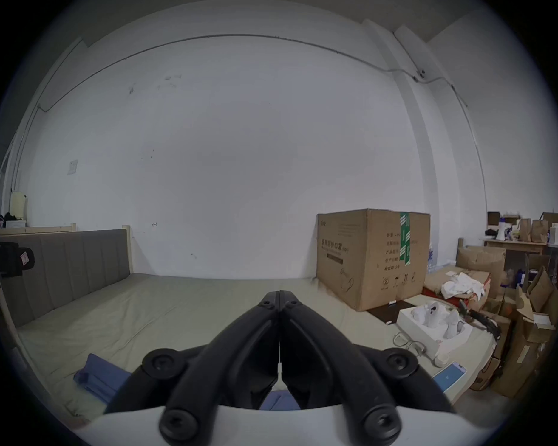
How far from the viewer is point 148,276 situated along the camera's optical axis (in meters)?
0.996

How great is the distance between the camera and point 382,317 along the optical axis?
0.598m

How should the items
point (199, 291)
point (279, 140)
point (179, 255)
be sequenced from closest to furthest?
point (199, 291), point (179, 255), point (279, 140)

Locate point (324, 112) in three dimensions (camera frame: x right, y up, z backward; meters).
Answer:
(0.415, 1.005, -1.295)

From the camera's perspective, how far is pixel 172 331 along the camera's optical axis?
46.6 centimetres

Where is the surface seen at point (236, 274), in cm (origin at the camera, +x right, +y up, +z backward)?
(-31.3, -37.7, -118.4)

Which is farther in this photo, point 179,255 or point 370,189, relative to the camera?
point 370,189

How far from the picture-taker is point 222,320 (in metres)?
0.614

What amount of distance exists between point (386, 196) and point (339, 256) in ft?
3.106

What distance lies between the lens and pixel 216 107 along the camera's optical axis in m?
1.141

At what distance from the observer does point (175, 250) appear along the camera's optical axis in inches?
43.56

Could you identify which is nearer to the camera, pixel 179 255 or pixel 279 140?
pixel 179 255

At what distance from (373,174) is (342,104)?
0.759m

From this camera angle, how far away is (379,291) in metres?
0.699

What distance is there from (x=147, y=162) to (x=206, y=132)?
0.556 metres

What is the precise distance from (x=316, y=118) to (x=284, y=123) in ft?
1.001

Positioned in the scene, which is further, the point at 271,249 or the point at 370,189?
the point at 370,189

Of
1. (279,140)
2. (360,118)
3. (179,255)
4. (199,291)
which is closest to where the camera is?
(199,291)

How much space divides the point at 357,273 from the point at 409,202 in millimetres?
1334

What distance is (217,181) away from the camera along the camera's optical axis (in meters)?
1.158

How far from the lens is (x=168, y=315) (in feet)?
1.863

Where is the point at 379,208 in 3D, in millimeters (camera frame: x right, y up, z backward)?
(932, 135, -1388)

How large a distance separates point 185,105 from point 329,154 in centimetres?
132.8
